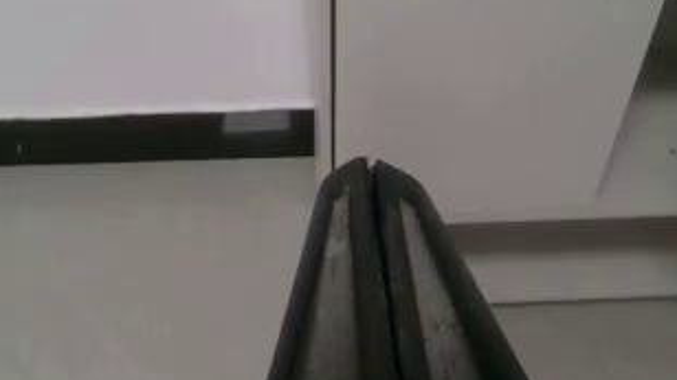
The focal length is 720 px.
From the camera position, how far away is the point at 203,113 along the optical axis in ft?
2.56

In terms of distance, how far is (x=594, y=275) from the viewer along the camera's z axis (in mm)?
696

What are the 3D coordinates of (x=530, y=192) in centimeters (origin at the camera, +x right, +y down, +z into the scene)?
(15.1, 0.2, 57.8)

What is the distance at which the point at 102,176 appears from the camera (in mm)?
790

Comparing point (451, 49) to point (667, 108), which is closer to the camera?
point (451, 49)

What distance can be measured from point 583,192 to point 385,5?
0.24 metres

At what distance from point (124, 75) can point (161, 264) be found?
0.668 feet

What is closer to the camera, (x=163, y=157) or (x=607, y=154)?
(x=607, y=154)

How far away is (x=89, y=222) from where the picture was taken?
29.20 inches

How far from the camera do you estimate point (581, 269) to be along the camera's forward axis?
699mm

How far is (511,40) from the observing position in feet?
1.58

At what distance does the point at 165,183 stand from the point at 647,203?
48.2 cm

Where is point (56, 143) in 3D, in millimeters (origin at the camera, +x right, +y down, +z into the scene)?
(-314, -51, 784)

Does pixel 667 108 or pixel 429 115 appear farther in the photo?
pixel 667 108

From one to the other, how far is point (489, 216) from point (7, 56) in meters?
0.50

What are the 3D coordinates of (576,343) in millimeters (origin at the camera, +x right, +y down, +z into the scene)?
(215, 140, 657)

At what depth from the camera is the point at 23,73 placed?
735mm

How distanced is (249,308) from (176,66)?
26.5 cm

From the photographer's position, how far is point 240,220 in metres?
0.75

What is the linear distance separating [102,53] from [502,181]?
0.42 m

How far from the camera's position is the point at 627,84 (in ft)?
1.69
